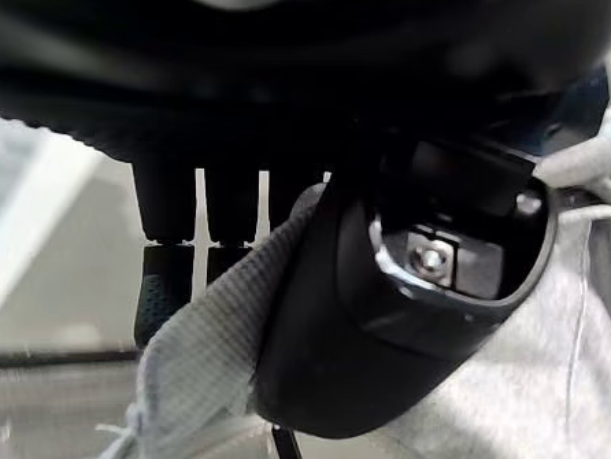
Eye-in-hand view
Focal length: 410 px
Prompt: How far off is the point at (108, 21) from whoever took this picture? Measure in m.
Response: about 0.053m

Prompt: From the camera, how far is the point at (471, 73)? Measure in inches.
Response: about 2.5in

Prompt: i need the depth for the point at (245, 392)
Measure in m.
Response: about 0.099m

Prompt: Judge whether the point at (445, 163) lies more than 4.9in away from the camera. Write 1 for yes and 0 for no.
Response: 0

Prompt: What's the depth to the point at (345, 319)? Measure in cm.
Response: about 7.1cm

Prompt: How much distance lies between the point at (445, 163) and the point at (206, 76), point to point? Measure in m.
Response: about 0.040m

